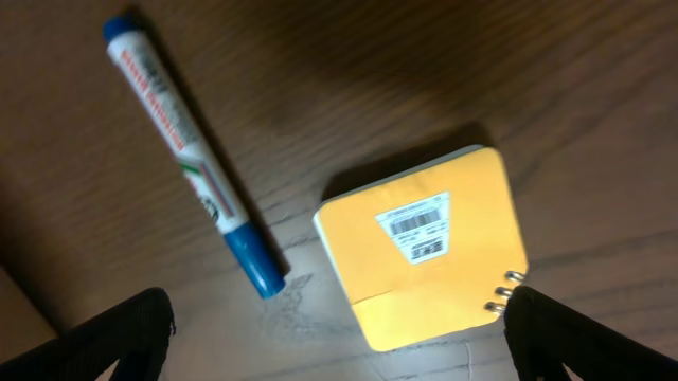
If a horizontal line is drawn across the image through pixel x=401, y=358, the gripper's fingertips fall above it.
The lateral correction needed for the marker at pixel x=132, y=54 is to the left.
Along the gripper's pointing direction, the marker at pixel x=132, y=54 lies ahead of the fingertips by 0.08 m.
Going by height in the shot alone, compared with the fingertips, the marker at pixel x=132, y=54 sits higher.
